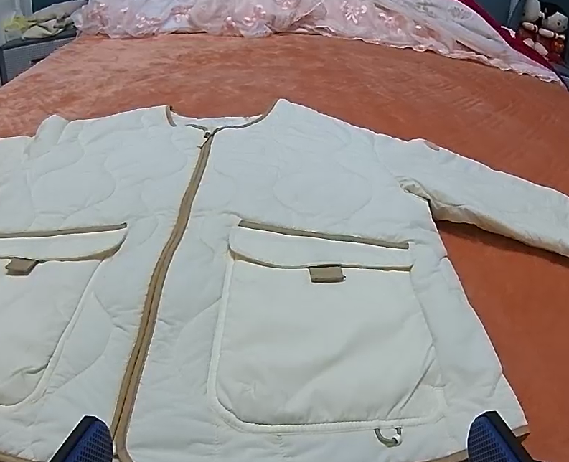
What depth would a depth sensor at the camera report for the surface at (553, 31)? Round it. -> 6 feet.
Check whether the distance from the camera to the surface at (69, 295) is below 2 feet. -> Yep.
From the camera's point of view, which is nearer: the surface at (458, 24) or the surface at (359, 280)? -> The surface at (359, 280).
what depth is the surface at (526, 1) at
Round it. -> 6 feet.
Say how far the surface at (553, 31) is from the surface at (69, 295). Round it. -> 8 feet.
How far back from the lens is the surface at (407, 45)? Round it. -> 4 feet.
